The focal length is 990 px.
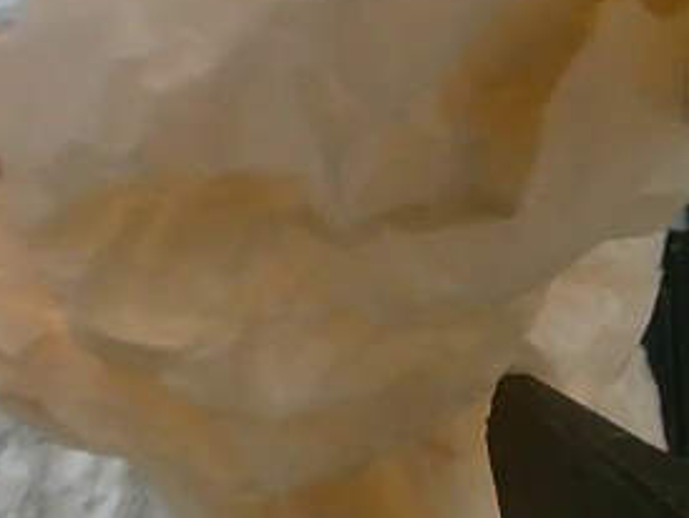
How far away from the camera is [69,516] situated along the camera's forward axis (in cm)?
46.9

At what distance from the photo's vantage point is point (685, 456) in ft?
1.808

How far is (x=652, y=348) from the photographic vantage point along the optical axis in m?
0.587

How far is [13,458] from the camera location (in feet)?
1.569

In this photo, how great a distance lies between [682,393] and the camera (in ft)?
1.878

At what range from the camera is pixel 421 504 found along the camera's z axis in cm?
17.1
